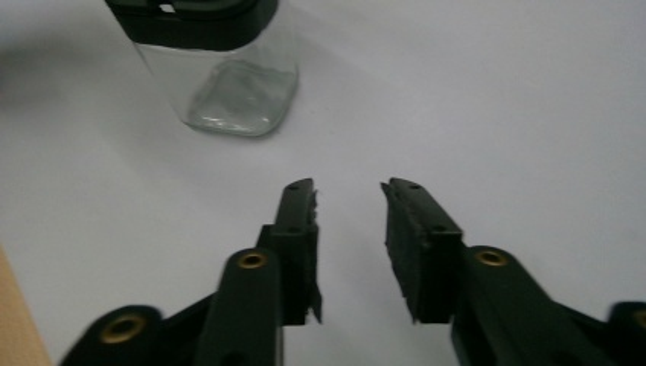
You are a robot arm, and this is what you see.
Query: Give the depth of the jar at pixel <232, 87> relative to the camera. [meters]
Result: 0.230
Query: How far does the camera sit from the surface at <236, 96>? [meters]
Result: 0.226
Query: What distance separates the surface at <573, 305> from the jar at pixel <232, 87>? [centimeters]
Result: 22.9
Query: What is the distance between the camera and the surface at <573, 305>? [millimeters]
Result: 149
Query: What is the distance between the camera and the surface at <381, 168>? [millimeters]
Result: 194
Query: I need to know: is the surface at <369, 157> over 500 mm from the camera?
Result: No.
